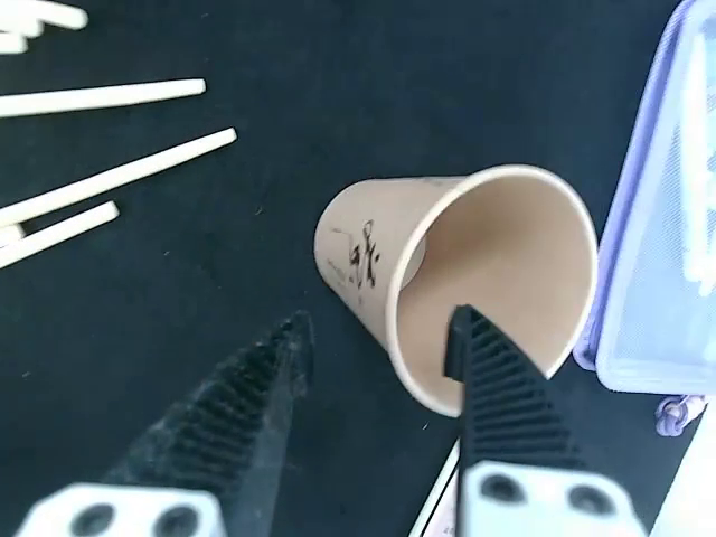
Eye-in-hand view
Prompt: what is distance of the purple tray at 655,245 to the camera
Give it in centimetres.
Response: 28.0

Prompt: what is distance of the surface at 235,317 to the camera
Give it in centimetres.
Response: 20.3

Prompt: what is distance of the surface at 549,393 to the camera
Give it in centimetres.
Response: 9.9

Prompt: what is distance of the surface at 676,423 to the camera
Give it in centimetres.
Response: 30.8

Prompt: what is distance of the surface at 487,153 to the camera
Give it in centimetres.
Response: 23.1

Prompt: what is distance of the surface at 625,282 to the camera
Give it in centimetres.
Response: 27.1

